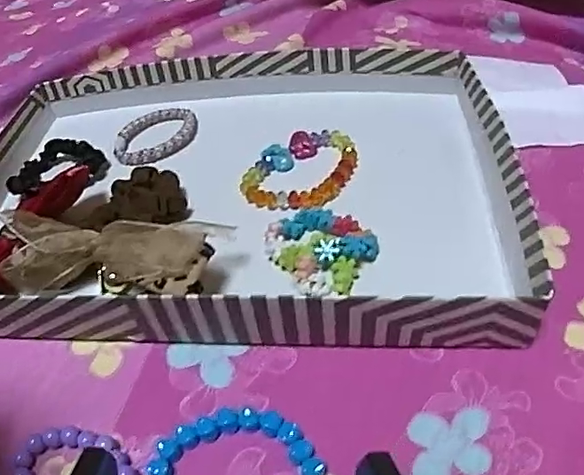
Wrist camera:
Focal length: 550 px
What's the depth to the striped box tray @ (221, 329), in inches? roughly 9.2 in
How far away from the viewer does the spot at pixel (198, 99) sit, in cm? roughly 40.7 cm
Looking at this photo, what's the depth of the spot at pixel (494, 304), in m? roughly 0.208 m
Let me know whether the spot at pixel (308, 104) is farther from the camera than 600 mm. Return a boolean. false
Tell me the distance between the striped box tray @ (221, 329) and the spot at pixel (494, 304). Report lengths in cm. roughly 11.7 cm
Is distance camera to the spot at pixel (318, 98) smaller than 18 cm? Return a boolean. false
